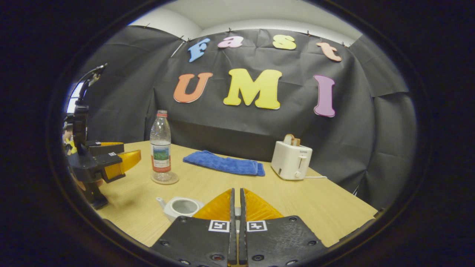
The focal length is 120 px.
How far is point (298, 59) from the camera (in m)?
0.571
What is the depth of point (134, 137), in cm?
82.0
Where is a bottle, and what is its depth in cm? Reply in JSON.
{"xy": [164, 177], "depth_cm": 31.6}
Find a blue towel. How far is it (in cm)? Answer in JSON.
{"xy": [245, 167], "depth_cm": 54.9}
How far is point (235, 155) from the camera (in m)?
0.807
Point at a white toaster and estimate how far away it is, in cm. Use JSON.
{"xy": [291, 158], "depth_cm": 45.7}
